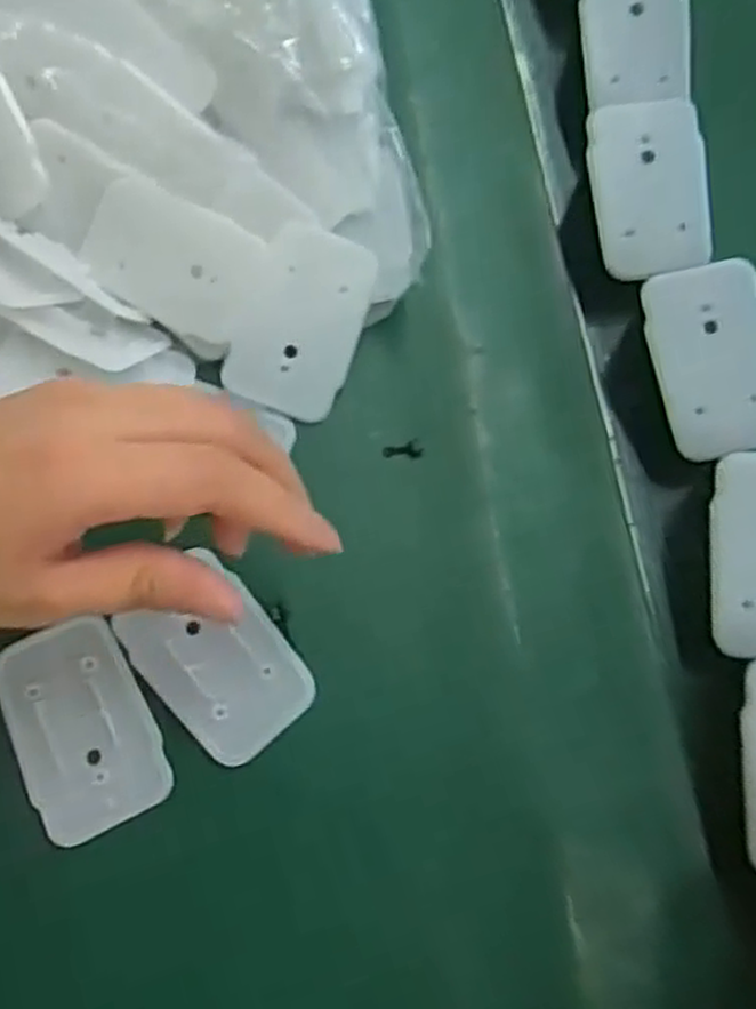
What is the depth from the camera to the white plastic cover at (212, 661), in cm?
31.3
